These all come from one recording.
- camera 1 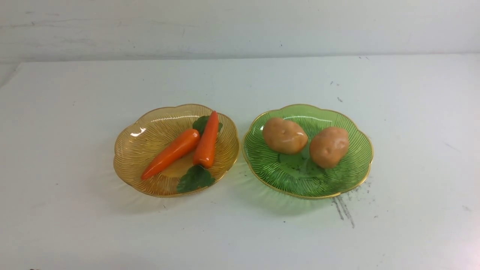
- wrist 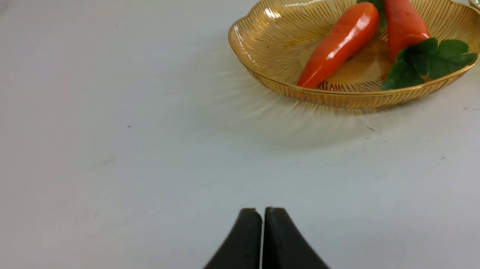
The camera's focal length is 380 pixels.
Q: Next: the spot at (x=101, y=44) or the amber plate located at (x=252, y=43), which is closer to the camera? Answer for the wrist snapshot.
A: Should be the amber plate located at (x=252, y=43).
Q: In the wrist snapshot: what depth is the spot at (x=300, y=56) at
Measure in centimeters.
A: Estimated at 42.3 cm.
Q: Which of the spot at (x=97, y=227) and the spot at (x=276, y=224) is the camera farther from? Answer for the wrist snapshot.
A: My answer is the spot at (x=97, y=227).
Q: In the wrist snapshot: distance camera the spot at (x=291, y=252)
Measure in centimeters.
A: I'd say 8.6 cm.
